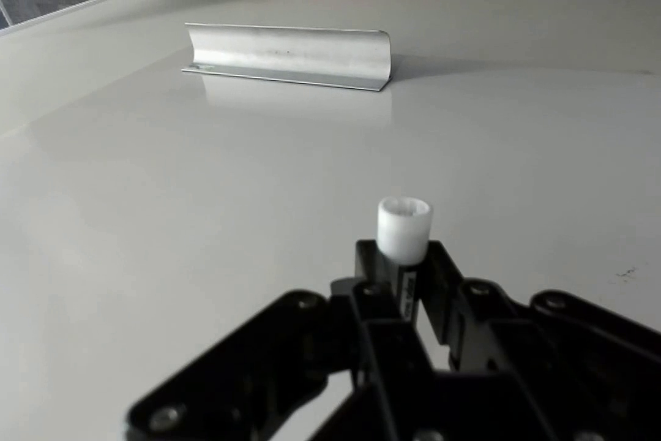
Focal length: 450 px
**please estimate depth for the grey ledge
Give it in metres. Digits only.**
0.571

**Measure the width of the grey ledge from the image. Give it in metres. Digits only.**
0.065

